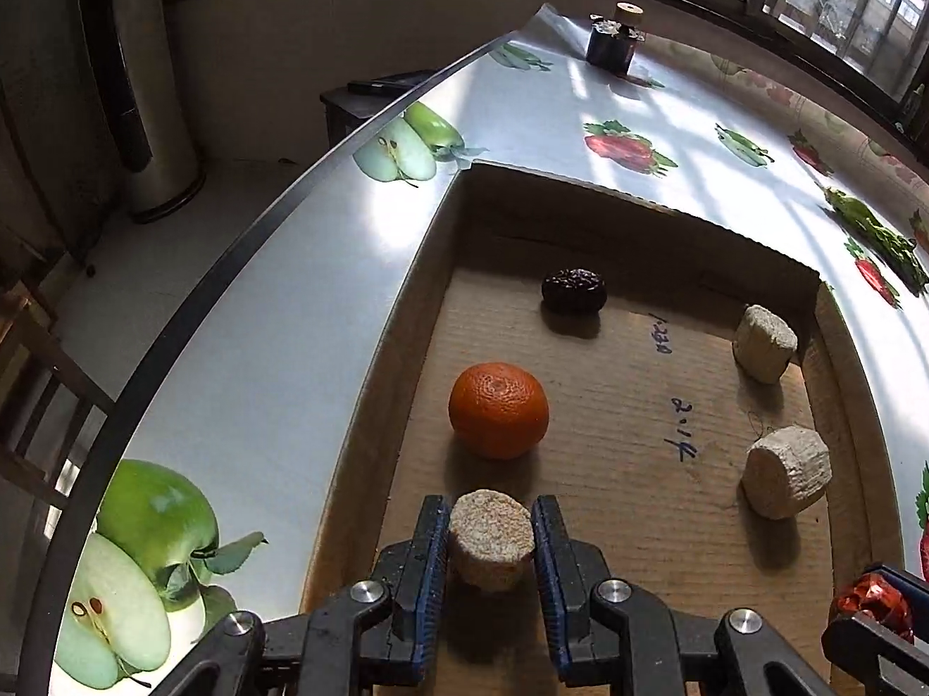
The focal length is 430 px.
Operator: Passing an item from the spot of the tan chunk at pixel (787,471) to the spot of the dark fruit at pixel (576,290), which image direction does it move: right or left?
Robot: left
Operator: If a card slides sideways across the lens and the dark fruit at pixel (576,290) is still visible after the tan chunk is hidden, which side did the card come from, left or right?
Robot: right
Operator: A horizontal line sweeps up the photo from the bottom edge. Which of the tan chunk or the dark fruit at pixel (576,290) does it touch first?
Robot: the tan chunk
